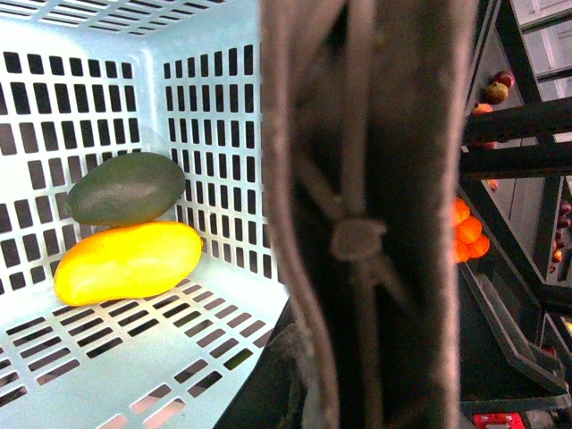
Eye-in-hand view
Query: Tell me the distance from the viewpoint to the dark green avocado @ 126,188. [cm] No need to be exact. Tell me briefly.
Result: Around 28cm.
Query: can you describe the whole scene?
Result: a big blurry brown and dark gripper part runs down the middle of the view. on the left is a white plastic basket with slotted sides holding a yellow fruit and a dark green one. on the right there are dark shelf-like frames with some orange and red round items that look like fruit.
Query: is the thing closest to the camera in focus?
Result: no, it's pretty blurry
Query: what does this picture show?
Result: a close-up view past a blurry dark gripper part into a white slotted basket with a yellow fruit and a dark green one inside.
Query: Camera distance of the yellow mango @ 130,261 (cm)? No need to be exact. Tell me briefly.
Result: Around 29cm.
